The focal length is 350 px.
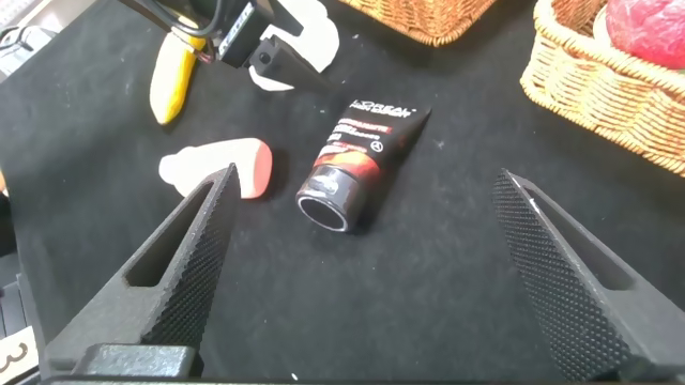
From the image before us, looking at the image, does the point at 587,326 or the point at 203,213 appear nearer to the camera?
the point at 587,326

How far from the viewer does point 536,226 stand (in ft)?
0.31

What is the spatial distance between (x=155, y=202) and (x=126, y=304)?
1.032ft

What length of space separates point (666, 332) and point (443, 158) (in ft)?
0.71

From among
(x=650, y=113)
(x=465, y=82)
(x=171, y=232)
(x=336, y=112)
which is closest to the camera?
(x=171, y=232)

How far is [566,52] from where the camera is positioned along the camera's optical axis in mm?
215

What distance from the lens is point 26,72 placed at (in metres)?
0.56

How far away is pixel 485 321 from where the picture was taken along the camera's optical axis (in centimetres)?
22.1

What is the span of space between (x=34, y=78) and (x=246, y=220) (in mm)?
500

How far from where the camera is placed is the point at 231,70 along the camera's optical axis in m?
0.40

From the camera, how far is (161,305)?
74mm

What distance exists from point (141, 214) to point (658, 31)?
41.7 cm

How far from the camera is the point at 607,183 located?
229 millimetres

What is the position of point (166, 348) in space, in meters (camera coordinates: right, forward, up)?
(-0.032, 0.064, -0.028)

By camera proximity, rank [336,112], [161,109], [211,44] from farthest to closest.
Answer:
1. [161,109]
2. [336,112]
3. [211,44]

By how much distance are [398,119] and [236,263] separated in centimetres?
18.3

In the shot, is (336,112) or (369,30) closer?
(336,112)

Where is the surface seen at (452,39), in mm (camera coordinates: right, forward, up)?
(102, 314, 143)

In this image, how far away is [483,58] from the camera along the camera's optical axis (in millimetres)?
298

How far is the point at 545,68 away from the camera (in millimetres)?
244

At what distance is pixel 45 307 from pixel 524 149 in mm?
467

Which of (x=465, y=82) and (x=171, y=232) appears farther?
(x=465, y=82)

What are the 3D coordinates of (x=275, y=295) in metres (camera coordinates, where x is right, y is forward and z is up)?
(-0.051, 0.275, -0.079)
